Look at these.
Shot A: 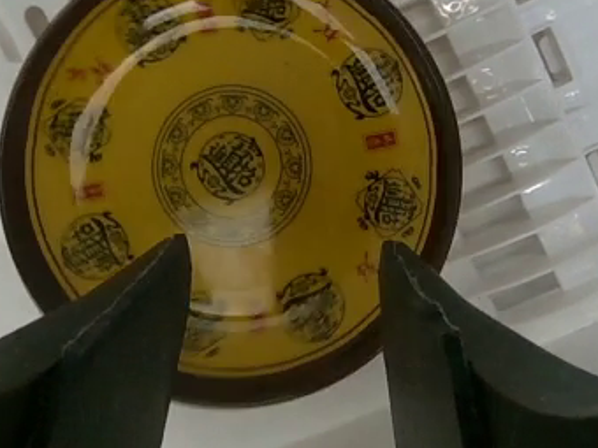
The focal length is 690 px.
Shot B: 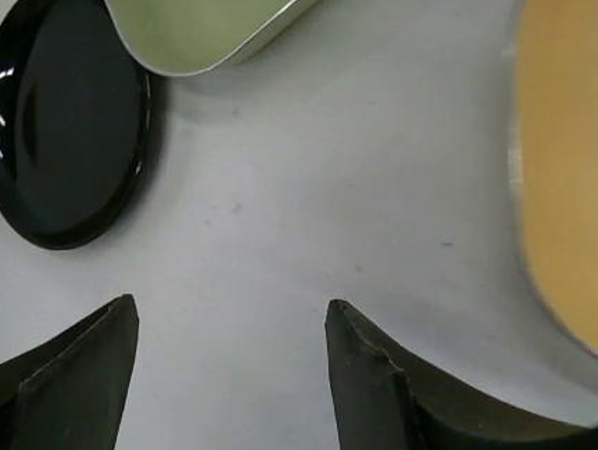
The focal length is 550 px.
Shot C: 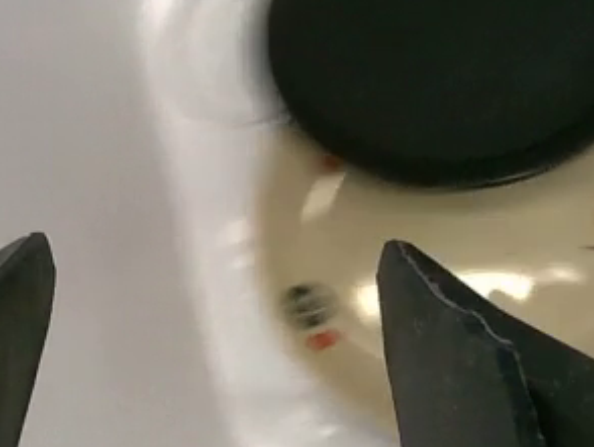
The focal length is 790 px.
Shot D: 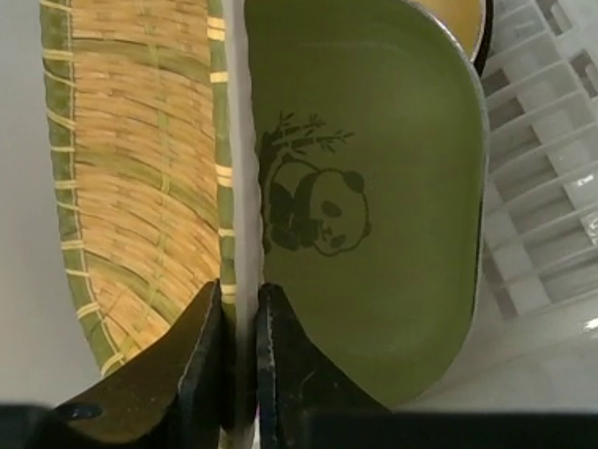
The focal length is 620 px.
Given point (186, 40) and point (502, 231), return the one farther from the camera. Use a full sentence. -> Comparing point (502, 231) and point (186, 40), the more distant object is point (502, 231).
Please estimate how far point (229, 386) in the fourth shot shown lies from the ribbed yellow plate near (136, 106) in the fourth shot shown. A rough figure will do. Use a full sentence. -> The real-world distance between point (229, 386) in the fourth shot shown and the ribbed yellow plate near (136, 106) in the fourth shot shown is approximately 12 centimeters.
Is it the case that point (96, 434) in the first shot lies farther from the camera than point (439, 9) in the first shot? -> no
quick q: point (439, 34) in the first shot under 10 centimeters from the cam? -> no
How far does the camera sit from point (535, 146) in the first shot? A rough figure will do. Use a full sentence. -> Relative to the camera, point (535, 146) in the first shot sits at a depth of 23 centimeters.
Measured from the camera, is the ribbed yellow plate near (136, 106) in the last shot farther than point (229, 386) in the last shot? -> yes
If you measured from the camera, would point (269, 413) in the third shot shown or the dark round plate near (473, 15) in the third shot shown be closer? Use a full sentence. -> Of the dark round plate near (473, 15) in the third shot shown and point (269, 413) in the third shot shown, the one nearer the lens is the dark round plate near (473, 15) in the third shot shown.
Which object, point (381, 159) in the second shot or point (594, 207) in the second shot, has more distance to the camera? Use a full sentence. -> Of point (381, 159) in the second shot and point (594, 207) in the second shot, the more remote from the camera is point (381, 159) in the second shot.
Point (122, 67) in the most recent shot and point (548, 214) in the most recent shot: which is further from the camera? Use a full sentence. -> For point (122, 67) in the most recent shot versus point (548, 214) in the most recent shot, the deeper object is point (548, 214) in the most recent shot.
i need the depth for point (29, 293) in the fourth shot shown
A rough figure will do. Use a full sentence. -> The range from the camera to point (29, 293) in the fourth shot shown is 30 centimeters.
